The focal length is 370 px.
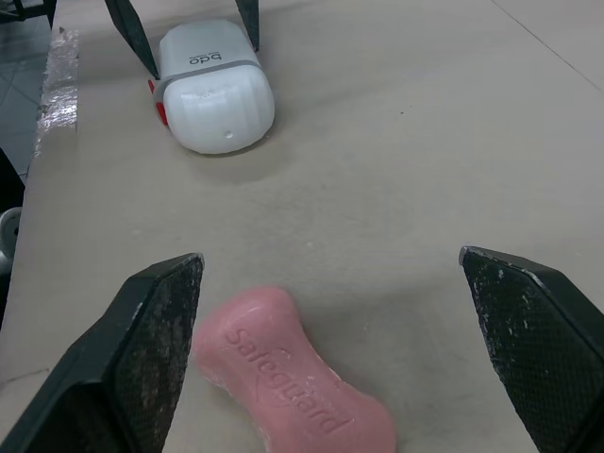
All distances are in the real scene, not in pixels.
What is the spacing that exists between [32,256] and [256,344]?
142 mm

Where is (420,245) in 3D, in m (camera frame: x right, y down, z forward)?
(0.058, 0.009, 0.183)

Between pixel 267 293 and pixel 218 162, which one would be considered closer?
pixel 267 293

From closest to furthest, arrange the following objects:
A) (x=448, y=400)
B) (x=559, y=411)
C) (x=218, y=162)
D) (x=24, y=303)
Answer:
1. (x=559, y=411)
2. (x=448, y=400)
3. (x=24, y=303)
4. (x=218, y=162)

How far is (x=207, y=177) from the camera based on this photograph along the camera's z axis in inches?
8.48

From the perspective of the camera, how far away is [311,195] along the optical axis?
0.204m

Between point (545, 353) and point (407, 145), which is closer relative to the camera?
point (545, 353)

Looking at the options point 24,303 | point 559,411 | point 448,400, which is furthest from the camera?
point 24,303

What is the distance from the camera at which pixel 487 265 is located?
0.087m

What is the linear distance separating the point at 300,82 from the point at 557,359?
0.240 metres

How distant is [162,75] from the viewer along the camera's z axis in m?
0.217

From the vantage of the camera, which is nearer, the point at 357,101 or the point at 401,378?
the point at 401,378

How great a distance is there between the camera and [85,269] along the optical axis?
0.609 feet

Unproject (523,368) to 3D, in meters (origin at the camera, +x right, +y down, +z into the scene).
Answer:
(0.044, 0.028, 0.073)

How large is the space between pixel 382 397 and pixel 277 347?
0.156 feet

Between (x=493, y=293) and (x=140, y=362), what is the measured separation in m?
0.076

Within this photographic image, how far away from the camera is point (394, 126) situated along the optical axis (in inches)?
9.18

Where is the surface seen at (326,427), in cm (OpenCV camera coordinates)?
(0.7, 6.5, 11.9)

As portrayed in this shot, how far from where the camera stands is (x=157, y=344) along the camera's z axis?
0.225 feet

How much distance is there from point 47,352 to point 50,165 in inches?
5.02

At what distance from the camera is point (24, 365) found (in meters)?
0.160

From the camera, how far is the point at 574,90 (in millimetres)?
251

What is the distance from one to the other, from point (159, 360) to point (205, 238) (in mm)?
126
